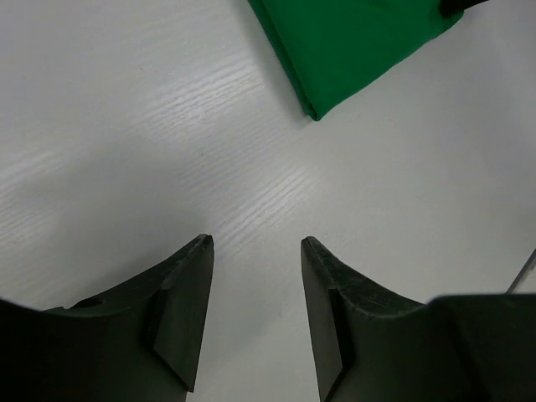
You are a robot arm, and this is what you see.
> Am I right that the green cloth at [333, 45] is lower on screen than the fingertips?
no
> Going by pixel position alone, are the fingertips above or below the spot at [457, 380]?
above
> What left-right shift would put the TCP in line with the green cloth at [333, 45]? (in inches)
right: 2.0 inches
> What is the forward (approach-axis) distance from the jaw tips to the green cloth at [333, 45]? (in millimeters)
153 millimeters
